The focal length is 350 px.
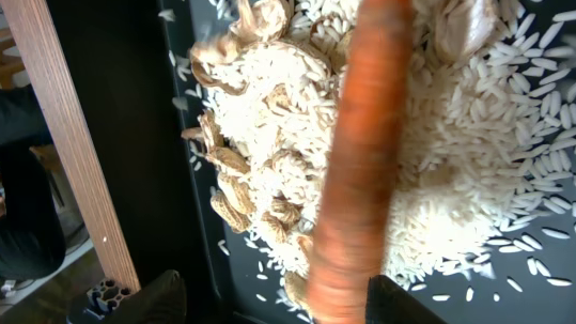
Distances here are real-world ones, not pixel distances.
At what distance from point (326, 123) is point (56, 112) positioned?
0.195 m

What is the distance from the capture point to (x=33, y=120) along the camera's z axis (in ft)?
2.725

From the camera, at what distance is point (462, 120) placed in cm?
10.2

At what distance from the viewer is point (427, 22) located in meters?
0.095

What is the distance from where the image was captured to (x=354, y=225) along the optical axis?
0.110 m

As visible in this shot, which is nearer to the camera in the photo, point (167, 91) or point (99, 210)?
point (167, 91)

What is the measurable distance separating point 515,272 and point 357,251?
57mm

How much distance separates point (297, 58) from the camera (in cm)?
11.4

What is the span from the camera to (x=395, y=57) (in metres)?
0.089

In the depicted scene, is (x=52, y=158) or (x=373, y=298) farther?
(x=52, y=158)

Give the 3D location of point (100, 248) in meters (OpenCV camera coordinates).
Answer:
(-0.155, 0.072, 0.281)

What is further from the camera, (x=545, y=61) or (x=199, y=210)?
(x=199, y=210)

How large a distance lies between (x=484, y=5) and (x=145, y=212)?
0.152m

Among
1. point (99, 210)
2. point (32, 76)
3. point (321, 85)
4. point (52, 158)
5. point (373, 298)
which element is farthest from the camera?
point (52, 158)

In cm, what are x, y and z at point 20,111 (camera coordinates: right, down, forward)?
(-64.5, -12.1, 81.2)

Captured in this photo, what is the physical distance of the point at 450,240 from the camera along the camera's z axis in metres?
0.123

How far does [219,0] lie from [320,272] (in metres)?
0.106

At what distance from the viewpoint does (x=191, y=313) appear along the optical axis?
0.208 m

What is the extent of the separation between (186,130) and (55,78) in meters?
0.107

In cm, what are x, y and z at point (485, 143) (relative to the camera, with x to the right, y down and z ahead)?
(5.8, -0.5, 10.3)

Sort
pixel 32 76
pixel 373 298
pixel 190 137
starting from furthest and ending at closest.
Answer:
pixel 32 76 > pixel 190 137 > pixel 373 298

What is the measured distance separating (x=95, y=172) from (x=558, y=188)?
0.245 meters

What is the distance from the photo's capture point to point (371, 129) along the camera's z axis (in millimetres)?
96
